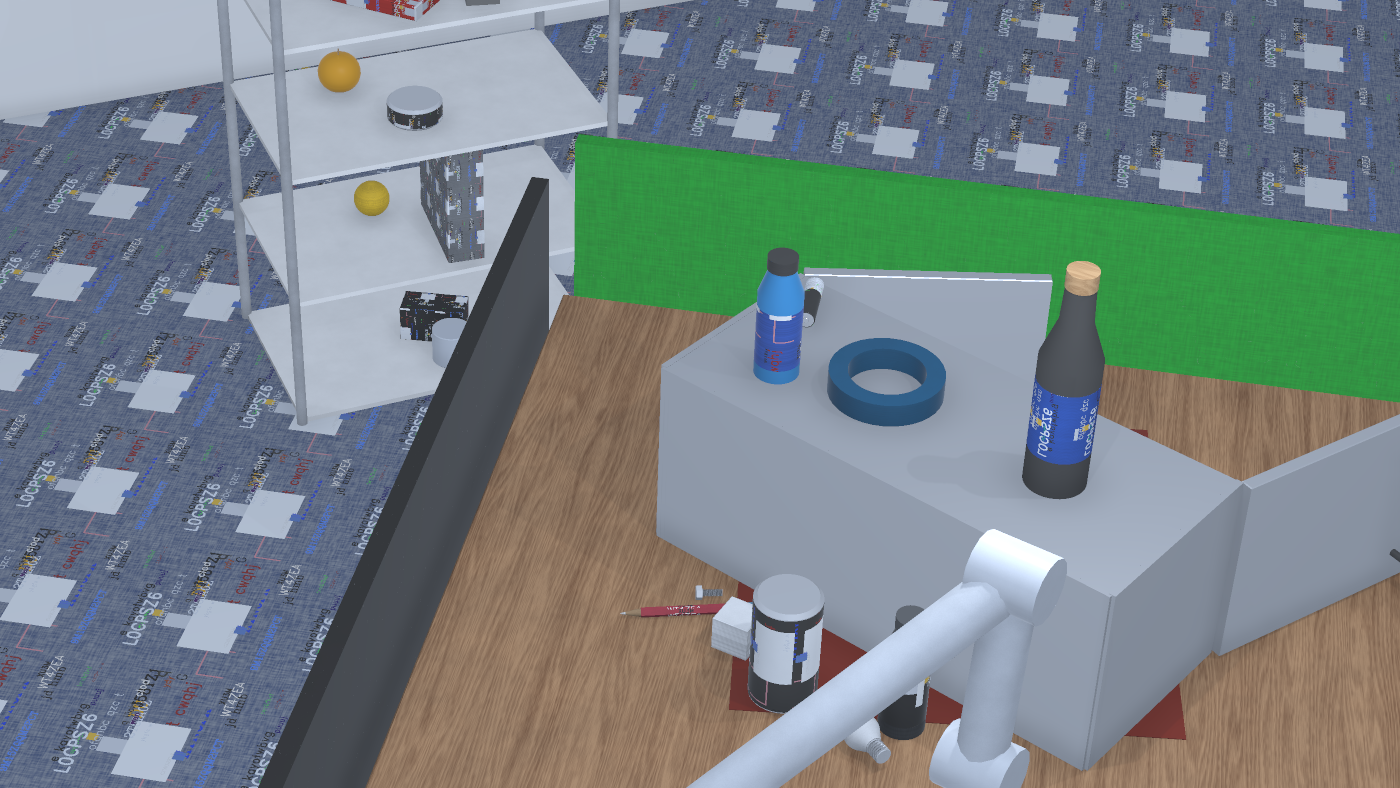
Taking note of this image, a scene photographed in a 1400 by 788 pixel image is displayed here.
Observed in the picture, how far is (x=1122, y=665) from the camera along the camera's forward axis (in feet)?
8.013

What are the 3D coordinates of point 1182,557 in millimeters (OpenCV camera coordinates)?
(439, 149, 2452)

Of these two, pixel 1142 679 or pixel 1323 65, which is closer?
pixel 1142 679

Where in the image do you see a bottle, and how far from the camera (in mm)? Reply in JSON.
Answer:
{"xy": [1066, 392], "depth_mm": 2400}

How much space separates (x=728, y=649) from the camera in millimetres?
2592

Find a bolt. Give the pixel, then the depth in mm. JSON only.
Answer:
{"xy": [707, 592], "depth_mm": 2658}

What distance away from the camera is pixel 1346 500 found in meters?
2.598

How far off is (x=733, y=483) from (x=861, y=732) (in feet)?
0.963

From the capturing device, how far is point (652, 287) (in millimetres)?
3194

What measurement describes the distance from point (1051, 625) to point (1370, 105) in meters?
3.005

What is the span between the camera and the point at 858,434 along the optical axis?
2.541 m

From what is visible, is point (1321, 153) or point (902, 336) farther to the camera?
point (1321, 153)

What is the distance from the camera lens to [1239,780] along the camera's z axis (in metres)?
2.480

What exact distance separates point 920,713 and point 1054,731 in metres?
0.124

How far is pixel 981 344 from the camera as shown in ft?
9.225

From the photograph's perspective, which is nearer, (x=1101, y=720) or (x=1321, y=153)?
(x=1101, y=720)

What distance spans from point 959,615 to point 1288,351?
1118 millimetres

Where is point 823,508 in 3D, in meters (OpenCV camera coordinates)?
(0.117, 0.108, 2.554)

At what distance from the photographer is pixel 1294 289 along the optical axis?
3.039 m
